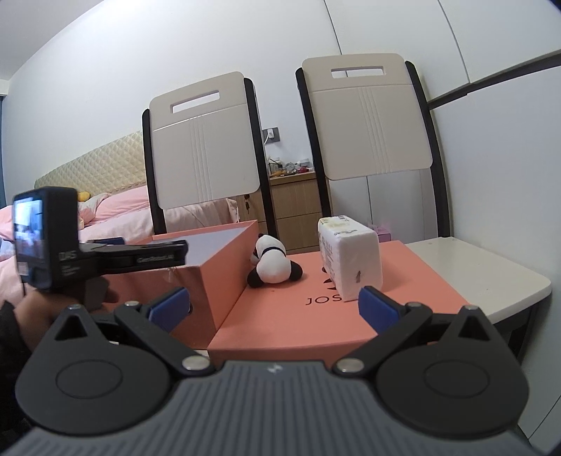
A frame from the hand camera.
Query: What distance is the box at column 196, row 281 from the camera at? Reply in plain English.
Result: That's 29.5 centimetres.
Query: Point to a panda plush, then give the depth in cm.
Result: column 274, row 267, 40.7 centimetres
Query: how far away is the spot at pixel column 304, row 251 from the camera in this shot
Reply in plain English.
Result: 115.7 centimetres, roughly.
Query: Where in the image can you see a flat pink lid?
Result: column 316, row 316
